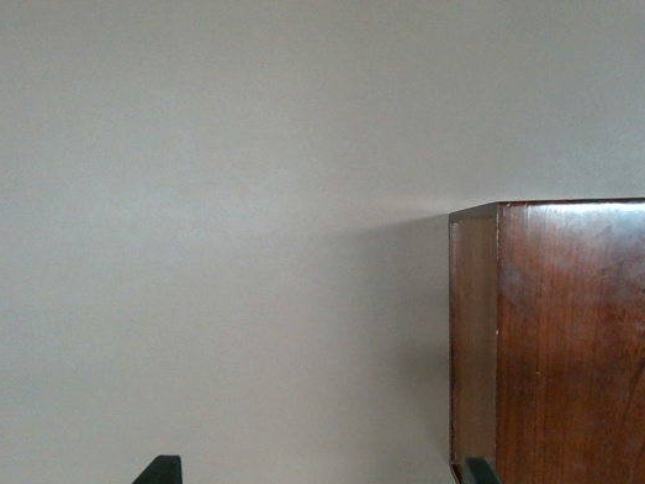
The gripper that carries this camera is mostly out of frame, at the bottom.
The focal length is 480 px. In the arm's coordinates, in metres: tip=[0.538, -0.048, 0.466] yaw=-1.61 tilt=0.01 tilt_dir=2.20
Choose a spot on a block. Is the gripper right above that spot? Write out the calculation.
Block: pixel (596, 311)
Where the gripper would land: (347, 314)
Offset right in the image ~ 0.223 m
Offset up in the image ~ 0.026 m
Image right, in the arm's axes = (cos(yaw), sin(yaw)) = (cos(-1.61), sin(-1.61)) = (-0.039, -0.999)
Image up, in the arm's axes = (-sin(yaw), cos(yaw)) = (0.999, -0.039)
Move = offset right * image right + offset up * image up = 0.223 * (-0.039, -0.999) + 0.026 * (0.999, -0.039) = (0.017, -0.224) m
Goal = tip + move = (0.538, -0.048) + (0.017, -0.224) = (0.555, -0.272) m
Distance to move = sqrt(0.017**2 + (-0.224)**2) = 0.225 m
Lined up (within 0.02 m)? 0.225 >= 0.02, so no
